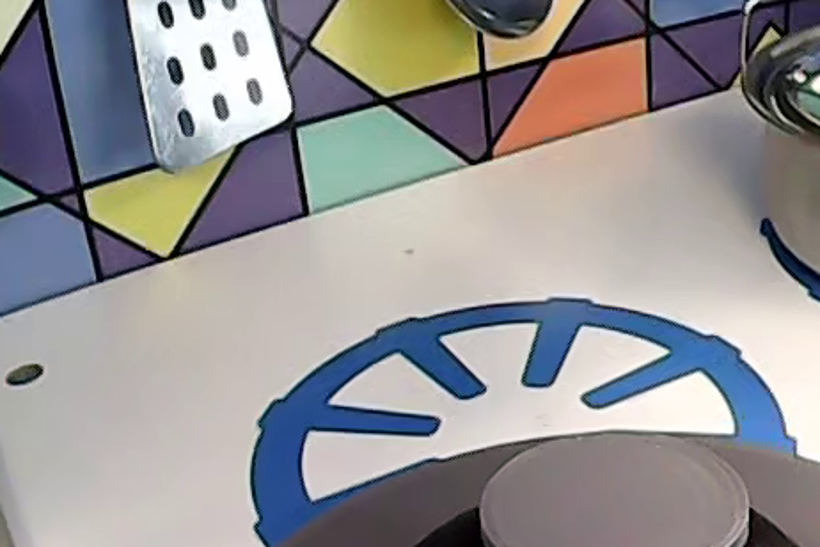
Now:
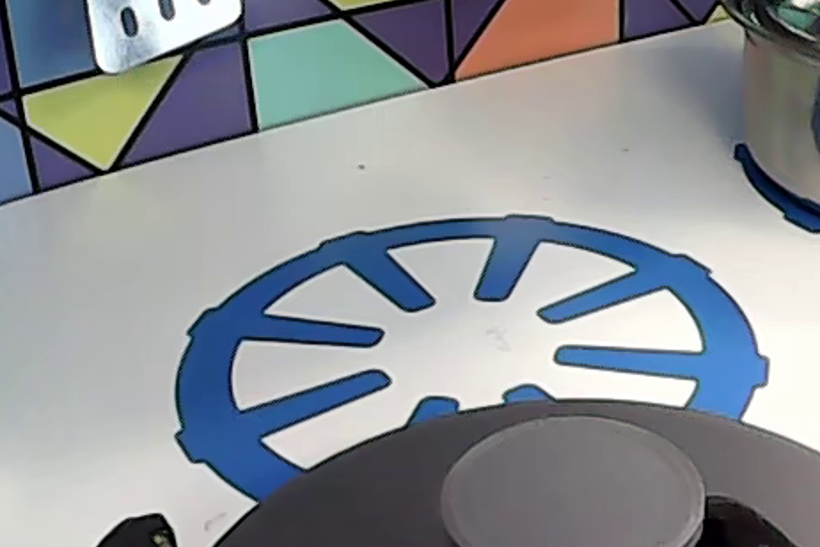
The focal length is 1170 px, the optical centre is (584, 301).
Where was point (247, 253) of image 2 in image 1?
[307, 341]
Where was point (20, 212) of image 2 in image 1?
[86, 303]
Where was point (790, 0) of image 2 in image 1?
[810, 85]
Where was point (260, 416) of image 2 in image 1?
[331, 507]
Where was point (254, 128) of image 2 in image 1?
[305, 211]
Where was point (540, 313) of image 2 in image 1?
[584, 398]
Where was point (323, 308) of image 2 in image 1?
[383, 397]
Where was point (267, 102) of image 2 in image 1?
[316, 186]
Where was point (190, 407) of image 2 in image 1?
[266, 499]
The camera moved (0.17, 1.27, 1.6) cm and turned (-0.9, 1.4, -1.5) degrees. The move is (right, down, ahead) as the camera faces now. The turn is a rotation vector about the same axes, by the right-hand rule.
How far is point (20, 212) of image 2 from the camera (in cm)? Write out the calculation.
Match in image 1: (86, 303)
Lens distortion: too large to triangulate
Depth by eye ≈ 25.3 cm
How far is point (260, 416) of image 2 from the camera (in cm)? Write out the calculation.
Match in image 1: (331, 507)
Lens distortion: small
Corrected for the turn = (331, 507) rotated by (0.9, -1.4, 1.5) degrees = (297, 482)
Disparity in y = 482 - 416 = 66 px
Pixels from centre = 482 - 301 = 181 px
Depth = (focal length * move down - pixels from centre * move ahead) / disparity = (1170 * 1.27 - 181 * 1.6) / 66 = (1485.9 - 289.6) / 66 = 1196.3 / 66 = 18.1 cm
